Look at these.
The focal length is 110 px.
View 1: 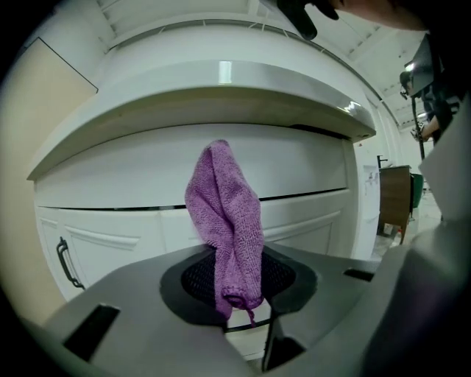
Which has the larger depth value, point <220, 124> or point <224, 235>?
Point <220, 124>.

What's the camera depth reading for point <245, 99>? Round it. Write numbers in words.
Nine centimetres.

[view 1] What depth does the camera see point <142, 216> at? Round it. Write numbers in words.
Eleven centimetres.

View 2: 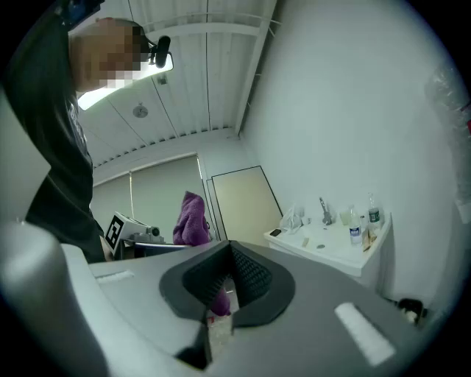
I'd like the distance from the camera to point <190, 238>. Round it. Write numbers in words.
Fourteen centimetres.

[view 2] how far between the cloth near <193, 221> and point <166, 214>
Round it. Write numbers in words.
Two hundred forty-six centimetres.

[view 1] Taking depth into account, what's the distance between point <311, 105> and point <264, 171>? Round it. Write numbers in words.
Ten centimetres.

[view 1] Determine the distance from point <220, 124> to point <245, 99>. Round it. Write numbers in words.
Four centimetres.

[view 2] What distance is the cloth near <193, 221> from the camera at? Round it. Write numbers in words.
Fifteen centimetres.

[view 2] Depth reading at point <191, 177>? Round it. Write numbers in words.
Two hundred thirty-nine centimetres.

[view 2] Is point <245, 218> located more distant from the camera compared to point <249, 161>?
No.

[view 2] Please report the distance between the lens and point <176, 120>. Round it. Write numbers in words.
One hundred eighty-three centimetres.

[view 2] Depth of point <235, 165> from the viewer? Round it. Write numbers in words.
Two hundred thirty-two centimetres.

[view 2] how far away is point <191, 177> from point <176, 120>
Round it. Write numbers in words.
One hundred twenty-two centimetres.

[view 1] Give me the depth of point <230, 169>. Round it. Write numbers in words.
Ten centimetres.

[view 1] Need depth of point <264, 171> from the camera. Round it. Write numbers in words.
Thirteen centimetres.

